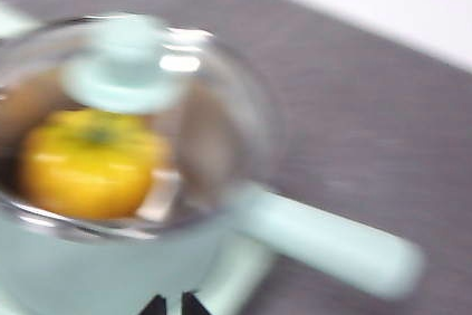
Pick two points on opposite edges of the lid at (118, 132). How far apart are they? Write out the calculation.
Real size ≈ 9.9 cm
Endpoints: (118, 13), (118, 236)
Size in pixels = 236 − 13 = 223 px
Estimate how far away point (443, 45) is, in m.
0.608
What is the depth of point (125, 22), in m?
0.222
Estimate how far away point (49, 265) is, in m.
0.225
